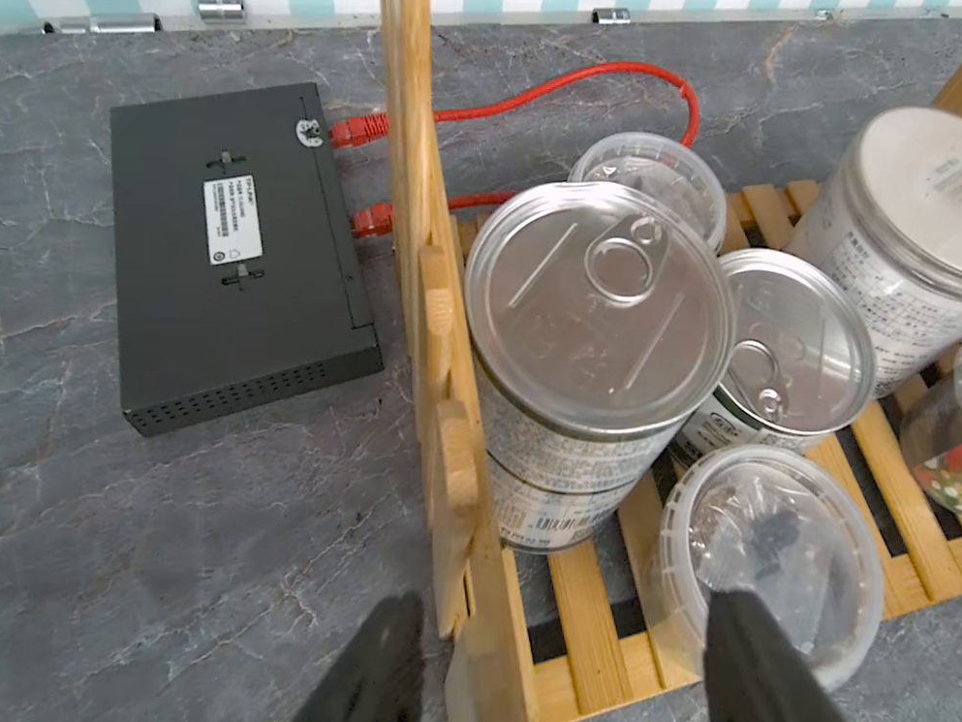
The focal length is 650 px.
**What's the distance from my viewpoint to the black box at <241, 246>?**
Approximately 11.6 inches.

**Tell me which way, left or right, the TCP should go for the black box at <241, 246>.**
Left.

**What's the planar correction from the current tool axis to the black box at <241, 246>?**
5.6 inches left, 1.4 inches down.

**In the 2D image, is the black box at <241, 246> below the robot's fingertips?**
No.

